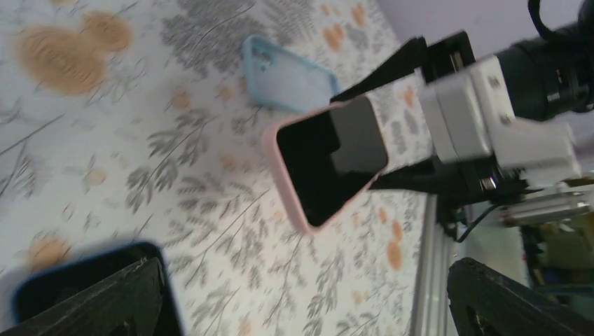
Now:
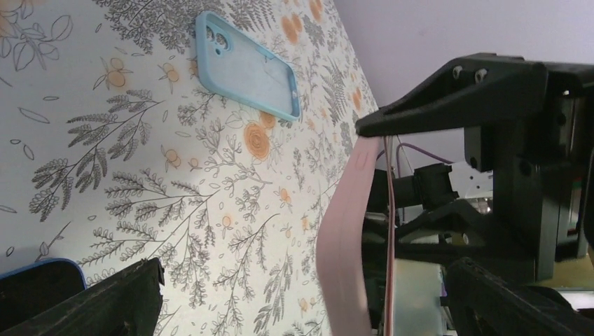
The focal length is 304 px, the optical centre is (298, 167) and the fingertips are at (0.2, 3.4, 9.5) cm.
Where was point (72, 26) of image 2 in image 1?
[148, 65]
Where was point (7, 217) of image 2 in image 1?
[112, 210]
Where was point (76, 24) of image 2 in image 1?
[150, 63]
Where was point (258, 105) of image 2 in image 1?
[302, 112]
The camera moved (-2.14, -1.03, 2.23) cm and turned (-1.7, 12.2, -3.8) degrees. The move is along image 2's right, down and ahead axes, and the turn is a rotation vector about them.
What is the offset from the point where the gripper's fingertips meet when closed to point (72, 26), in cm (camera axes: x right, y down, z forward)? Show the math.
Match in image 1: (148, 65)
Lens distortion: small
With the camera's turn undone = (148, 65) rotated by (1.7, -12.2, 3.8) degrees = (63, 26)
Shift in x = 63 - 72 = -9 px, too small to triangulate
Depth by eye ≈ 17.9 cm
Right of the camera ≈ -13.5 cm
Down from the camera ≈ -8.4 cm
Offset = (right, down, depth) - fingertips = (-13.5, -8.4, 17.9) - (0.2, 3.4, 9.5) = (-13.7, -11.8, 8.4) cm
If I closed now, would that point be between the fingertips? no
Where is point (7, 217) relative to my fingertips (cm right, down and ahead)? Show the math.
Match in image 1: (112, 210)
Lens distortion: small
With the camera's turn undone = (112, 210) rotated by (1.7, -12.2, 3.8) degrees = (6, 191)
Shift in y = 191 - 217 = -26 px
Pixels from centre = 191 - 167 = 24 px
Depth = (focal length · move down - pixels from centre · move ahead) / shift = (304 · (-1.03) - 24 · 2.23) / (-26) = (-313.12 - 53.52) / (-26) = -366.64 / (-26) = 14.1 cm
Right of the camera ≈ -13.7 cm
Down from the camera ≈ 2.4 cm
Offset = (right, down, depth) - fingertips = (-13.7, 2.4, 14.1) - (0.2, 3.4, 9.5) = (-13.9, -1.0, 4.6) cm
If I closed now, would that point be between the fingertips? no
